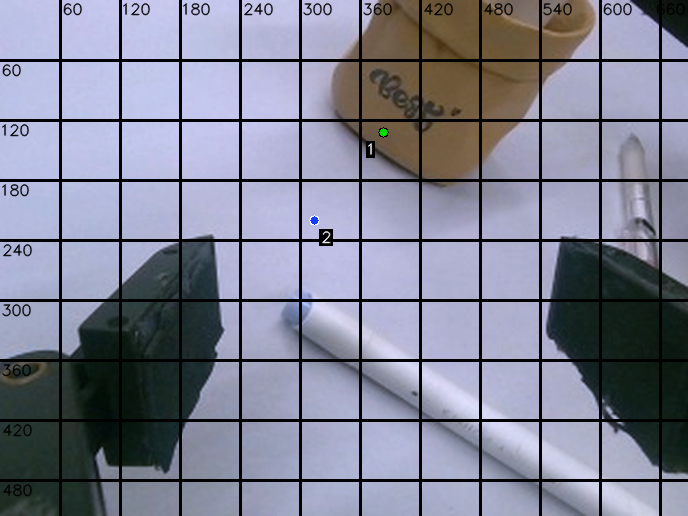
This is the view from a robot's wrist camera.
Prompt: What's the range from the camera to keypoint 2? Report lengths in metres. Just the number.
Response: 0.180

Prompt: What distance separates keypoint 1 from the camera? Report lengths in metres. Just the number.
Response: 0.199

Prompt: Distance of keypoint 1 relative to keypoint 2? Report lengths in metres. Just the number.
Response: 0.052

